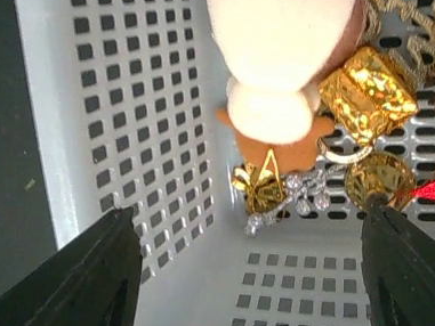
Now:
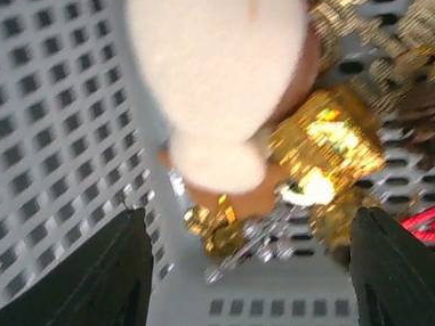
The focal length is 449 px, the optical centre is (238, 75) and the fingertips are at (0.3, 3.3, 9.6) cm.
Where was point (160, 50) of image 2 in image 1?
[233, 9]
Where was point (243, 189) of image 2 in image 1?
[290, 140]
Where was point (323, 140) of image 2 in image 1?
[366, 84]
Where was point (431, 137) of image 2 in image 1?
out of view
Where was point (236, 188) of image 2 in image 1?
[284, 139]
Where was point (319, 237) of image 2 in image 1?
[353, 198]
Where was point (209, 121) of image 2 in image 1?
[267, 73]
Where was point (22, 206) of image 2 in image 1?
[117, 139]
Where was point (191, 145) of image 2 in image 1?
[248, 96]
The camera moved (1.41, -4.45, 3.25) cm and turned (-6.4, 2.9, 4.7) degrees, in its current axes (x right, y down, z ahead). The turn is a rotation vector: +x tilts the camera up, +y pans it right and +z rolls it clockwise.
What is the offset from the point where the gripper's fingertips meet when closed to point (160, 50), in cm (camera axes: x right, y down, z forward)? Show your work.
In image 1: (233, 9)
Lens distortion: small
Without the rotation = (233, 9) rotated by (6.4, -2.9, -4.7) degrees = (202, -42)
Shift in y = -42 − 50 = -92 px
Pixels from centre = -42 − 75 = -117 px
Depth = (focal length × move down − pixels from centre × move ahead) ÷ shift = (449 × (-4.45) − (-117) × 3.25) ÷ (-92) = (-1998.05 − (-380.25)) ÷ (-92) = -1617.8 ÷ (-92) = 17.6 cm
Right of the camera = (x − centre x) × depth ÷ focal length = (160 − 238) × 17.6 ÷ 449 = -3.1 cm
Down from the camera = (y − centre y) × depth ÷ focal length = (50 − 75) × 17.6 ÷ 449 = -1.0 cm
From the fingertips = (right, down, depth) − fingertips = (-3.1, -1.0, 17.6) − (0.3, 3.3, 9.6) = (-3.4, -4.3, 8.0) cm
Between the fingers? no
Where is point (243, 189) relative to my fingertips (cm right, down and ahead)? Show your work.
In image 1: (290, 140)
Lens distortion: small
Without the rotation = (290, 140) rotated by (6.4, -2.9, -4.7) degrees = (270, 86)
Shift in y = 86 − 189 = -103 px
Pixels from centre = 86 − 75 = 11 px
Depth = (focal length × move down − pixels from centre × move ahead) ÷ shift = (449 × (-4.45) − 11 × 3.25) ÷ (-103) = (-1998.05 − 35.75) ÷ (-103) = -2033.8 ÷ (-103) = 19.7 cm
Right of the camera = (x − centre x) × depth ÷ focal length = (243 − 238) × 19.7 ÷ 449 = 0.2 cm
Down from the camera = (y − centre y) × depth ÷ focal length = (189 − 75) × 19.7 ÷ 449 = 5.0 cm
From the fingertips = (right, down, depth) − fingertips = (0.2, 5.0, 19.7) − (0.3, 3.3, 9.6) = (-0.1, 1.7, 10.1) cm
Between the fingers? no
